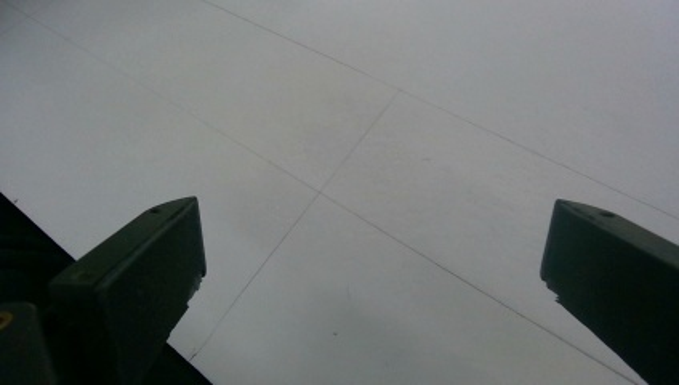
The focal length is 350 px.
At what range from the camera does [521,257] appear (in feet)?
0.599

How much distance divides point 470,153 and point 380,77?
0.081m

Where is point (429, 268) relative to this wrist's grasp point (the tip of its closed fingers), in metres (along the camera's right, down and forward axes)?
(0.039, 0.034, 0.070)

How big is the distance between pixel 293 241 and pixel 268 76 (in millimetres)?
126

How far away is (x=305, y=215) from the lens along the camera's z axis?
19.9 cm

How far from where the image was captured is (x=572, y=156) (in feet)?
0.679

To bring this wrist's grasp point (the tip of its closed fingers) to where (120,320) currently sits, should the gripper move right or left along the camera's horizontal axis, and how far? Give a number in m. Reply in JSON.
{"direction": "left", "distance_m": 0.046}

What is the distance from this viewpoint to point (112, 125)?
0.235 m

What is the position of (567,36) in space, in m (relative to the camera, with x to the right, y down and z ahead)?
(0.166, -0.113, 0.251)

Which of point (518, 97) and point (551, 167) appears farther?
point (518, 97)

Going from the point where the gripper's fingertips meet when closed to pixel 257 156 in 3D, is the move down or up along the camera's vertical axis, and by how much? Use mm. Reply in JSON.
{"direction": "up", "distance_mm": 29}

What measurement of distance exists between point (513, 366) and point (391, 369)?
5.6 centimetres

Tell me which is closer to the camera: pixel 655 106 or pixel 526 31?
pixel 655 106

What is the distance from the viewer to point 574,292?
3.22 inches

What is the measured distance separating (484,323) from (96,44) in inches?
13.16

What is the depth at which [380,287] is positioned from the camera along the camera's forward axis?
180 mm

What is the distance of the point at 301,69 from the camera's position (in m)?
0.249

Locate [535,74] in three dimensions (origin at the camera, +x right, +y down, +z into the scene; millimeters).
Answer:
(134, -80, 236)

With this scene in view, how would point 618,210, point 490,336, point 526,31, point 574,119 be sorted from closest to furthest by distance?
point 490,336
point 618,210
point 574,119
point 526,31

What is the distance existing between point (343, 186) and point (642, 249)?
15.2 centimetres

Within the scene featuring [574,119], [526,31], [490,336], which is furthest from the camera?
[526,31]

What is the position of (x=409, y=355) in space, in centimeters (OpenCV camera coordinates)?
(3.3, 7.8, 16.5)

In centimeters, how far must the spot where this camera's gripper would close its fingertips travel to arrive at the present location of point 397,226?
8.6

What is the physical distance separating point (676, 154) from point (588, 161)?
51 mm

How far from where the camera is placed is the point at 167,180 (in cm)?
21.4

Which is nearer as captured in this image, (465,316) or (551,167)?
(465,316)

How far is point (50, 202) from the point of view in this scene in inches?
8.30
